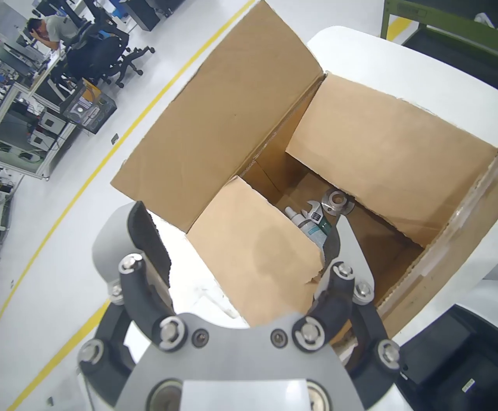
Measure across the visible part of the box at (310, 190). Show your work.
True span: about 30.1 cm
Edge pixels: (228, 297), (385, 94)
Span in the image = sqrt((385 - 228)^2 + (297 - 94)^2) = 257 px
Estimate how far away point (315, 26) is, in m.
1.274
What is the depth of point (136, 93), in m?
2.080
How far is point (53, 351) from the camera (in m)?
1.536
